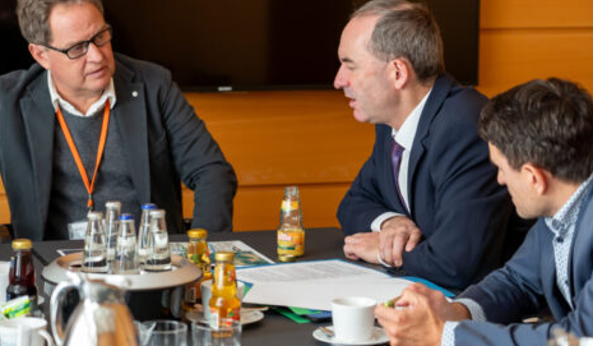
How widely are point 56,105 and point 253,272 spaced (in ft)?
3.98

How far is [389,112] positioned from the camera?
2927 millimetres

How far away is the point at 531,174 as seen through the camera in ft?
6.76

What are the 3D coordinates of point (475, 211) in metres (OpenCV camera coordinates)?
(0.46, 0.10, 2.60)

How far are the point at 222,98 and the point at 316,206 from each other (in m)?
0.69

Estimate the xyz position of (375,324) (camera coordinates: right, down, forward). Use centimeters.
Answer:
(16, 31, 208)

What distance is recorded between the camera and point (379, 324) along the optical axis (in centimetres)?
207

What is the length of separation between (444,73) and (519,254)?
80cm

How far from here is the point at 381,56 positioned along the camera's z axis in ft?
9.52

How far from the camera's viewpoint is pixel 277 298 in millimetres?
2222

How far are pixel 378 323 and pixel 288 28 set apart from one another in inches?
106

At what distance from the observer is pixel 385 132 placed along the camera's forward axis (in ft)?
10.0

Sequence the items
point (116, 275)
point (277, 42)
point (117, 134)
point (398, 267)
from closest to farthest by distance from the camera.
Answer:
point (116, 275) → point (398, 267) → point (117, 134) → point (277, 42)

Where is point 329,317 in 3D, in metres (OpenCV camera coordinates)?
(0.07, 0.30, 2.12)

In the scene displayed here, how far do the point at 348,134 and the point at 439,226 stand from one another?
88.4 inches

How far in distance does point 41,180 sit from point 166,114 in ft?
1.62

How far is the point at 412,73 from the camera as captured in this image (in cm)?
289

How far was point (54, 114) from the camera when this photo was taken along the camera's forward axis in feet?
10.9

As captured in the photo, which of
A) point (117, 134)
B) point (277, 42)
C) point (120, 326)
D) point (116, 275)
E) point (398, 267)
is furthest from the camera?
point (277, 42)

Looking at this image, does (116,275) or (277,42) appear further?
(277,42)

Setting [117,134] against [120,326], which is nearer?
[120,326]

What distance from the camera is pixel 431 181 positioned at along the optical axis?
2783 millimetres
